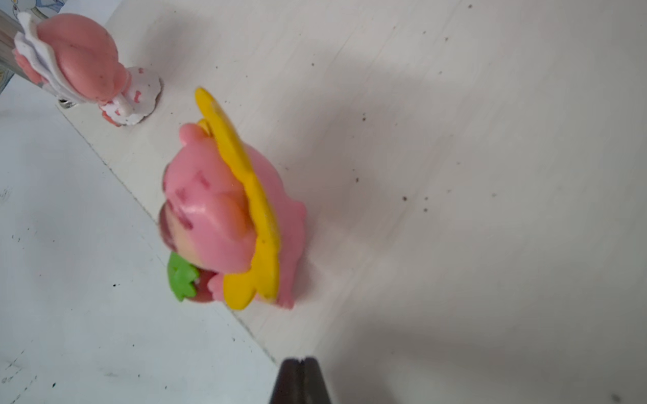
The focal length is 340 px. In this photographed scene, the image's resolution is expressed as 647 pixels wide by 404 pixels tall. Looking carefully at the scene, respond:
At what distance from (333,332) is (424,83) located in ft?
0.28

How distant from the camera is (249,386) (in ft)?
0.60

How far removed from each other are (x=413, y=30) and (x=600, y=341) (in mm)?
106

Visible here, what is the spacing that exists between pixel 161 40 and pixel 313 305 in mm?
178

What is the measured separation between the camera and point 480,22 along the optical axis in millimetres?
122

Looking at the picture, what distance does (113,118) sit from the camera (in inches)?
7.00

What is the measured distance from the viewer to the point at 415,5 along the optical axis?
13.5cm

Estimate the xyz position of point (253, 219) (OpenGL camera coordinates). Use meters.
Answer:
(-0.017, -0.004, -0.079)

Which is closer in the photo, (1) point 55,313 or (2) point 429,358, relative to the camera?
(2) point 429,358

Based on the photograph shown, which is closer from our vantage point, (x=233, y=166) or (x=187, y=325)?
(x=233, y=166)

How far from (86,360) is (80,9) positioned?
40.8 centimetres

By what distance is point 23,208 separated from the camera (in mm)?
321

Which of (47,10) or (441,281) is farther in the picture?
(47,10)

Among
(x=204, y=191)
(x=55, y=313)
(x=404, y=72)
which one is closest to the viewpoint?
(x=204, y=191)

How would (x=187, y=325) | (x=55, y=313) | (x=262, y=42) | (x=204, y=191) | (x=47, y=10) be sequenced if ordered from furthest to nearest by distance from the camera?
(x=47, y=10) → (x=55, y=313) → (x=187, y=325) → (x=262, y=42) → (x=204, y=191)

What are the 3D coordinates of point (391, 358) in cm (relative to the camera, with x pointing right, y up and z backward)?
(1.9, -4.1, -10.1)

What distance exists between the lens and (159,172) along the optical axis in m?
0.16

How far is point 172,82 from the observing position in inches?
7.14

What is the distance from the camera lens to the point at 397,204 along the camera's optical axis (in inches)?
4.47

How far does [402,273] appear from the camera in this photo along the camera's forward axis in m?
0.11

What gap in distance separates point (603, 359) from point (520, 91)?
0.07 m

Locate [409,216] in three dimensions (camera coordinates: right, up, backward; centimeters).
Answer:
(2.7, -0.4, -11.1)

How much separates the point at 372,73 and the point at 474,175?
0.177 feet
